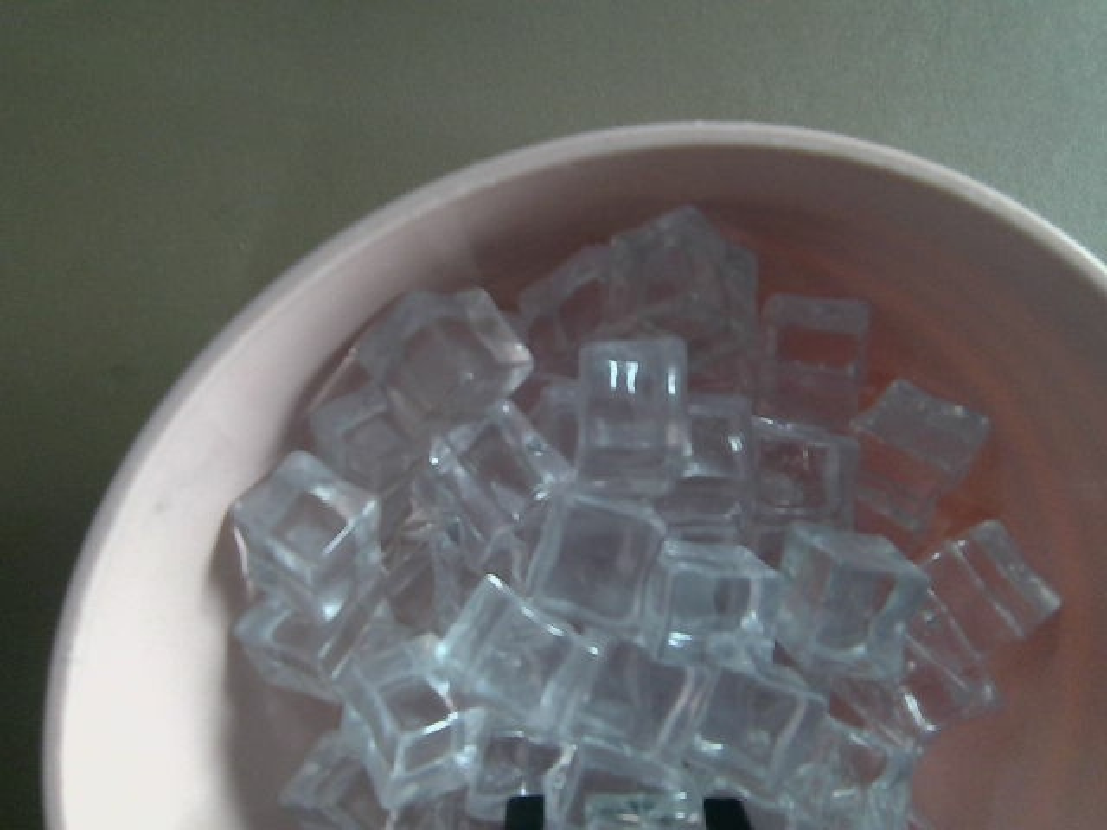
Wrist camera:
Q: I need the width of the ice at (855, 592).
A: 24 mm
Q: Give the depth of the ice at (855, 592) relative to the camera.
A: 158 mm
